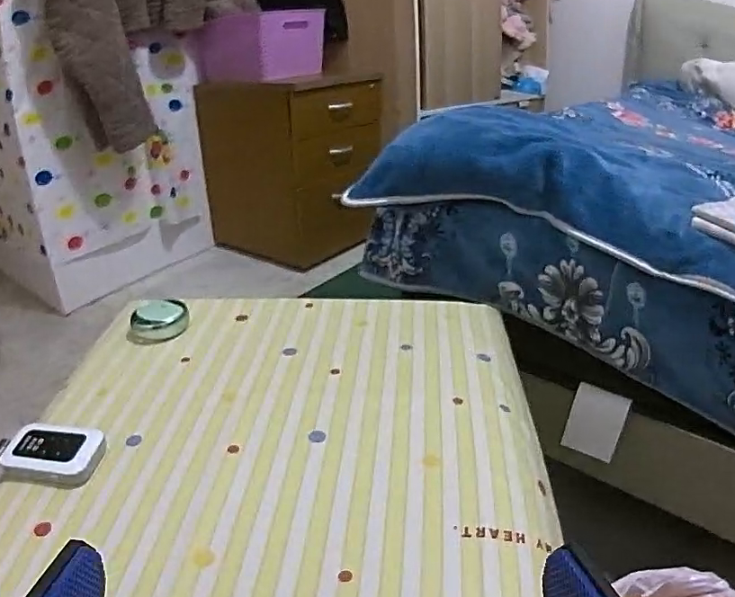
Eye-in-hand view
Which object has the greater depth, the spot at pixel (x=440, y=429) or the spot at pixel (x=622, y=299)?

spot at pixel (x=622, y=299)

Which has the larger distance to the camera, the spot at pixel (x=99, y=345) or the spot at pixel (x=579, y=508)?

spot at pixel (x=579, y=508)

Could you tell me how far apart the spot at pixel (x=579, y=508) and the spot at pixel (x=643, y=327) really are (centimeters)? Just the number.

42.0

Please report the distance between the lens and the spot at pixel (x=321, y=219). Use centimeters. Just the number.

174.7

